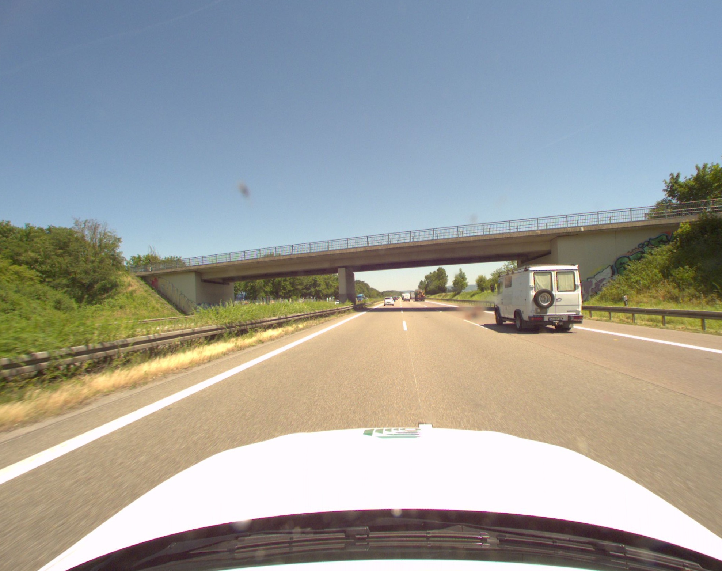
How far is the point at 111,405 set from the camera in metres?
5.61

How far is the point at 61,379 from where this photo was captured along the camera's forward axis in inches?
272

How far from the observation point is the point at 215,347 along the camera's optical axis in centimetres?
1103

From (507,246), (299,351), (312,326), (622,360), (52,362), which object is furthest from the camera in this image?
(507,246)

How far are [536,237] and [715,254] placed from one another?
12.2 meters

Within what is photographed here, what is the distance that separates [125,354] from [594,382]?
9779 millimetres

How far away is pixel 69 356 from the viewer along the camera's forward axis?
686 cm

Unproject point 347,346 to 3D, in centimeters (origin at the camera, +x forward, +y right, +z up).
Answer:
(1129, -38, -191)

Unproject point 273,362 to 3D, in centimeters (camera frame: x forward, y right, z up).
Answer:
(877, -209, -187)

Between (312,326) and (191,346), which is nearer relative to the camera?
(191,346)

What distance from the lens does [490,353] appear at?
354 inches

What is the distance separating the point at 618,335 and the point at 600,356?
5.13 m

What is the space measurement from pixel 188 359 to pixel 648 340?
13192 millimetres

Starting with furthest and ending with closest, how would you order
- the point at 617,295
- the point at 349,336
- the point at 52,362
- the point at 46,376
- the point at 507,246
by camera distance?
1. the point at 507,246
2. the point at 617,295
3. the point at 349,336
4. the point at 52,362
5. the point at 46,376

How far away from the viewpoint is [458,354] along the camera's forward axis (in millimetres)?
9025

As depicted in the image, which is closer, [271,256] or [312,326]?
[312,326]

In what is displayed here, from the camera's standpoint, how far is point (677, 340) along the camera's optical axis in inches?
400

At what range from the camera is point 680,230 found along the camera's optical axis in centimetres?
2420

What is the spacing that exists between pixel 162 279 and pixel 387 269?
32.2m

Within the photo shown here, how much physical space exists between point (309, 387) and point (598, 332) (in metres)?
12.2

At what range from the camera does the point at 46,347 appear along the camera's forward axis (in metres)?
6.33

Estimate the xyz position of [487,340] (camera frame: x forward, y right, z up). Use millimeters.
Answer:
(11523, 4275, -1824)

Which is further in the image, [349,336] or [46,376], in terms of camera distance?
[349,336]
